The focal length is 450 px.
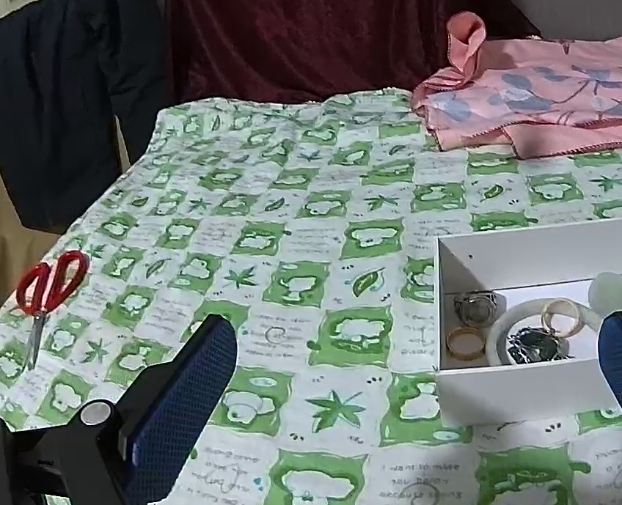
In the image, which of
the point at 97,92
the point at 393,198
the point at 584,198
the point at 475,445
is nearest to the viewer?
the point at 475,445

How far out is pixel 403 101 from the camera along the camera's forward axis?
0.521 m

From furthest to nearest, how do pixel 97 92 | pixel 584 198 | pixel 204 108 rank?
pixel 97 92
pixel 204 108
pixel 584 198

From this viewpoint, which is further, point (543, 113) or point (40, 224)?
point (40, 224)

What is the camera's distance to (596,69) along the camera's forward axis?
0.465 metres

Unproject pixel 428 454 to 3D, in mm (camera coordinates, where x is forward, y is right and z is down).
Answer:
(189, 49, 94)

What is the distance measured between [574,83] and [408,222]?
29.0cm

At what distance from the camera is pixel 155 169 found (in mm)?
552

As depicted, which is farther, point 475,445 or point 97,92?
point 97,92

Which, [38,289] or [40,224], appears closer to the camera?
[38,289]

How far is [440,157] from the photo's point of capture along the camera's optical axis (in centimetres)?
39.4

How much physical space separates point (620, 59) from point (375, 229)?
522 millimetres

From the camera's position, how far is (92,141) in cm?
81.2

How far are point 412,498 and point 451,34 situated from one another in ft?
1.715

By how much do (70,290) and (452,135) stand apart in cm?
38.5

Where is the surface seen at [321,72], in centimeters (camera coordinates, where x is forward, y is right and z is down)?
(58.9, 0.8, -24.5)

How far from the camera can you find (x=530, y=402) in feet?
0.573

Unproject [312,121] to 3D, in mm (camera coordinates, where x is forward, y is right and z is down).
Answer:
(541, -1, -160)

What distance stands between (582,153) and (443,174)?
130 millimetres

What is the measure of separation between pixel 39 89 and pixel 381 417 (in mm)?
895

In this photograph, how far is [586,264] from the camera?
22.9 cm

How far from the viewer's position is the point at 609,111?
0.367 m

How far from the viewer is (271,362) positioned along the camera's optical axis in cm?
25.9
